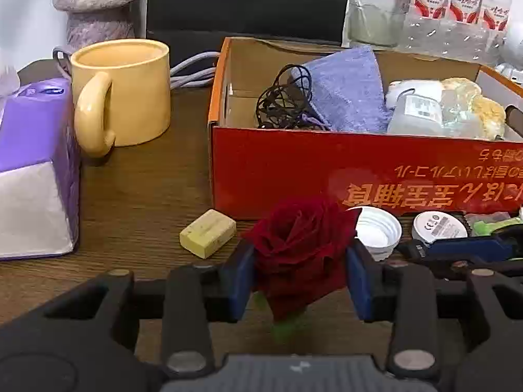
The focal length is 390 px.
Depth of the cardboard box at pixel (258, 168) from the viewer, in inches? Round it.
9 inches.
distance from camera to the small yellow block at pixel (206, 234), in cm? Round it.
23 centimetres.
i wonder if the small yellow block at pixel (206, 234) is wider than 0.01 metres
Yep.
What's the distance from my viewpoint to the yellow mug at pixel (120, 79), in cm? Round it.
29 centimetres.
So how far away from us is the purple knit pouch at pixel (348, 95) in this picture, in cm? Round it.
41 centimetres.
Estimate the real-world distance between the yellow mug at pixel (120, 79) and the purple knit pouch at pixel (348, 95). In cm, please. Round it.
23 centimetres.
